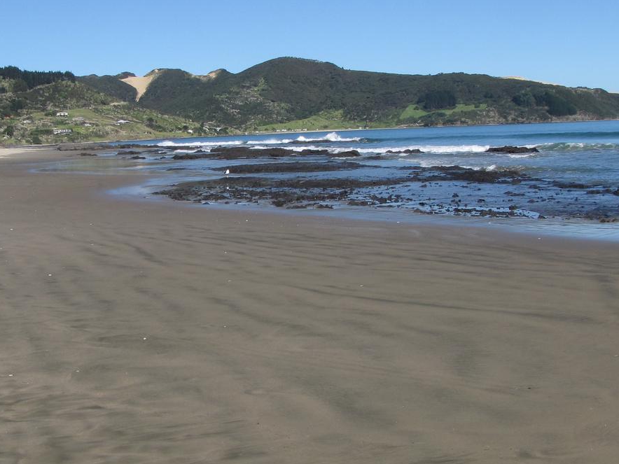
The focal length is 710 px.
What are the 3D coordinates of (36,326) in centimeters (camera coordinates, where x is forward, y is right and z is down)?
(587, -235, 82)

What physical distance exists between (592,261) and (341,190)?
1343 cm

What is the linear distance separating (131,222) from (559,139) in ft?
216

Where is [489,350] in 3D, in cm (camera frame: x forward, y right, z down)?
(546, 131, 87)

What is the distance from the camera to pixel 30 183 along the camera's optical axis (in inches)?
980

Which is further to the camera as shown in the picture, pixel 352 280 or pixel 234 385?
pixel 352 280

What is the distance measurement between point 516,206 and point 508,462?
45.7ft

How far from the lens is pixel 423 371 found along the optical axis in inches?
195

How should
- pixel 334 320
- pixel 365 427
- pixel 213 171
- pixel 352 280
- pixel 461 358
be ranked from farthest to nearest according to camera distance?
pixel 213 171, pixel 352 280, pixel 334 320, pixel 461 358, pixel 365 427

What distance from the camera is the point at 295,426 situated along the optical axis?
3989mm

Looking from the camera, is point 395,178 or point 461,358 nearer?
point 461,358

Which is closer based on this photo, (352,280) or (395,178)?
(352,280)

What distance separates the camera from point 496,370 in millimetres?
5004

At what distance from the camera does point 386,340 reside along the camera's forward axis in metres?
5.67

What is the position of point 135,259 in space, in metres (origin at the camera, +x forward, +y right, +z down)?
(9.19, -2.31, 0.37)

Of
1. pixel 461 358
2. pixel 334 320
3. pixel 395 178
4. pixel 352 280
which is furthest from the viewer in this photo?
pixel 395 178

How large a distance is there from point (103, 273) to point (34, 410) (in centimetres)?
423

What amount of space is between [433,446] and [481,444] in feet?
0.81

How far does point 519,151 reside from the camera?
49.5 metres

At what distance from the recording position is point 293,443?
148 inches

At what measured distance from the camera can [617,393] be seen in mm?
4604

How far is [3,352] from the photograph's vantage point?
5.15 m

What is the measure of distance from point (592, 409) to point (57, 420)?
308cm
